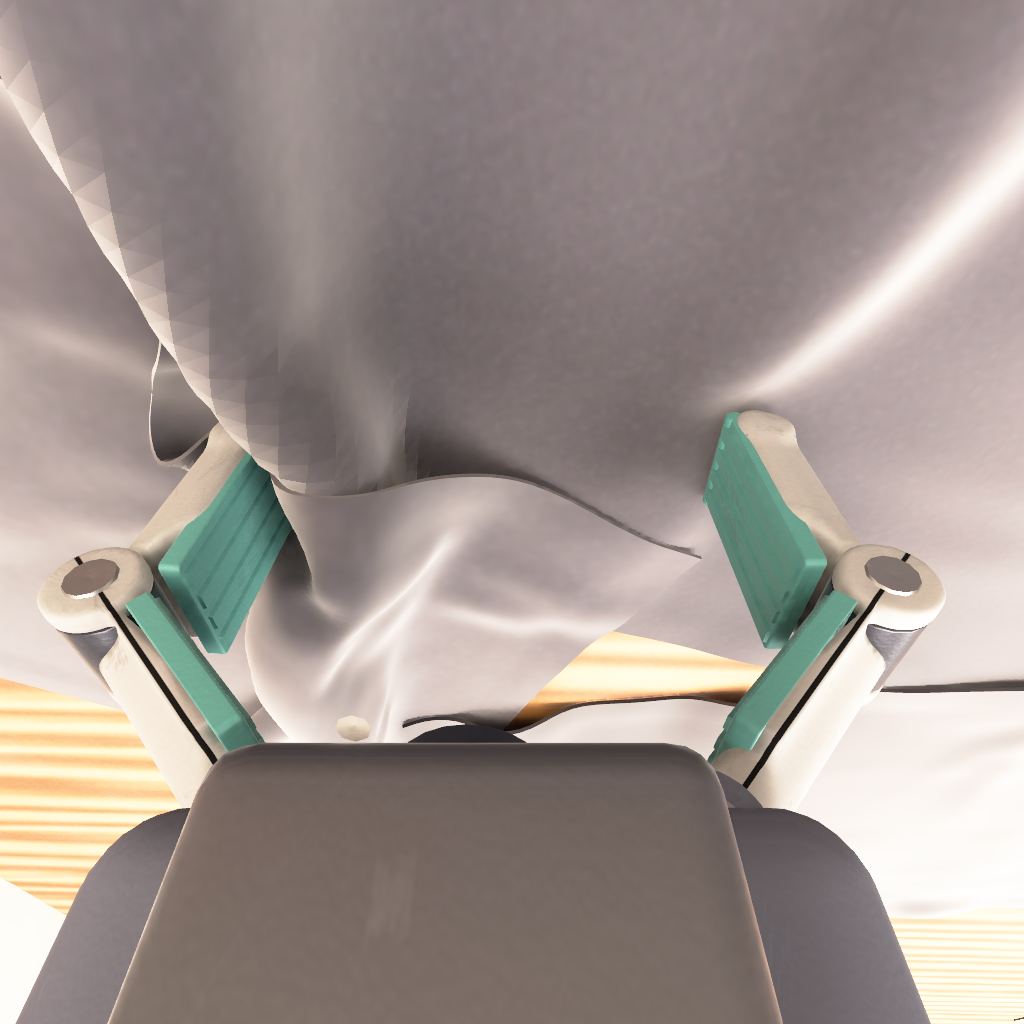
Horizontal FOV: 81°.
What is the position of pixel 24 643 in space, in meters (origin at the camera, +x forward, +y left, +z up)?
(0.191, 0.155, -0.042)

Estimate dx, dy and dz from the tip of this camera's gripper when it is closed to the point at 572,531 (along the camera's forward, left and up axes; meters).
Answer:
(0.014, -0.018, -0.018)

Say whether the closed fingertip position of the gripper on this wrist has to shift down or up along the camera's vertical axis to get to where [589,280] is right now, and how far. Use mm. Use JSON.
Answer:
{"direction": "up", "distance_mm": 31}

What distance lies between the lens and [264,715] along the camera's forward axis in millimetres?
202

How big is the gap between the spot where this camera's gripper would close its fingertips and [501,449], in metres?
0.003

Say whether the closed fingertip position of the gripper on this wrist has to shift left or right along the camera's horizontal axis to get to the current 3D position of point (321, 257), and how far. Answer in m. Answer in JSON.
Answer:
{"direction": "left", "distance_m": 0.027}

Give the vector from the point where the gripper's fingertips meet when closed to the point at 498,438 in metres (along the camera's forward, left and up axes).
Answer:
(0.000, 0.000, 0.004)

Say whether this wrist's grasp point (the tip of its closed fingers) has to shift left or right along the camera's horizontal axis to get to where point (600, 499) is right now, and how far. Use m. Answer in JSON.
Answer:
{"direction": "right", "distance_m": 0.024}

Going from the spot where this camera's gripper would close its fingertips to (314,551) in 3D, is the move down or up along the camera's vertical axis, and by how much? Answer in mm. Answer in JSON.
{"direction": "down", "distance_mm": 20}

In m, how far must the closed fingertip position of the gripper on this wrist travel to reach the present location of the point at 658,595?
0.068

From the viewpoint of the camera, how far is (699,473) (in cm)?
13.9

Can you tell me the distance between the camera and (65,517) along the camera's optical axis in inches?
5.94

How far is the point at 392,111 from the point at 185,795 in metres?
0.100

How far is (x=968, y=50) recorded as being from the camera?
0.078 metres

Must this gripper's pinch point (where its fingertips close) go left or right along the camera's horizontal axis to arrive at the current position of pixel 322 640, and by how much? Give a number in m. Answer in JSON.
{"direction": "left", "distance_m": 0.038}

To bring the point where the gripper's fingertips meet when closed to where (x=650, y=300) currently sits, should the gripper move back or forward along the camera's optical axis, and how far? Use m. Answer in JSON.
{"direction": "back", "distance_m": 0.022}

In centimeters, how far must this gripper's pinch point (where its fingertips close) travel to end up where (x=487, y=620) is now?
6.2

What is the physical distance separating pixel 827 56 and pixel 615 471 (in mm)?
80

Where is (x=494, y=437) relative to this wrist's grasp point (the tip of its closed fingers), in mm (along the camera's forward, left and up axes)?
(0, 1, 4)

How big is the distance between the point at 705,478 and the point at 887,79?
78mm
